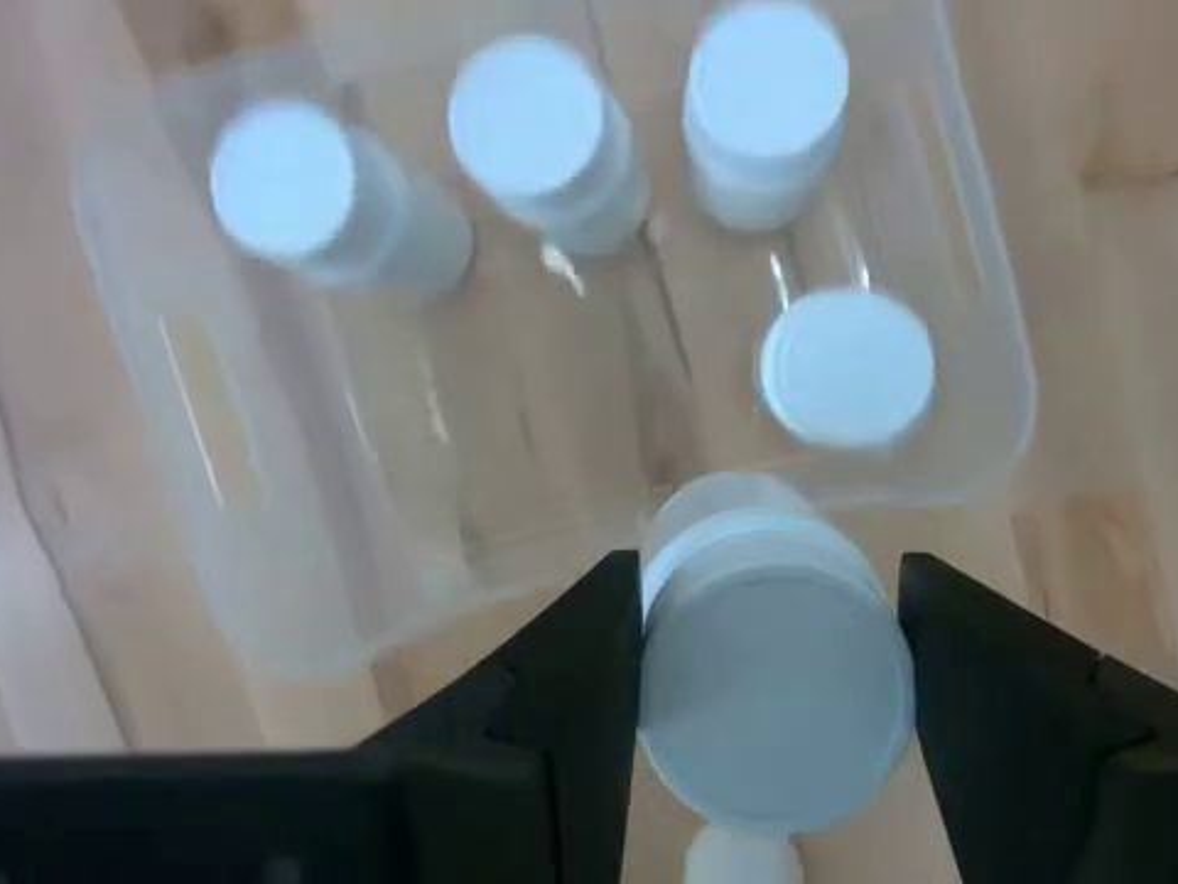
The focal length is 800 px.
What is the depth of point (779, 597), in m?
0.095
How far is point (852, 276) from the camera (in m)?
0.251
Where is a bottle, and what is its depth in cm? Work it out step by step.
Location: (536, 119)
Edges: (490, 195), (614, 98)
Span in pixels = sqrt((614 - 490)^2 + (195 - 98)^2) = 157 px
Real span: about 3.6 cm
Distance = focal length * real span / span in pixels = 800 * 3.6 / 157 = 18.3 cm
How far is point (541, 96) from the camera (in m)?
0.177
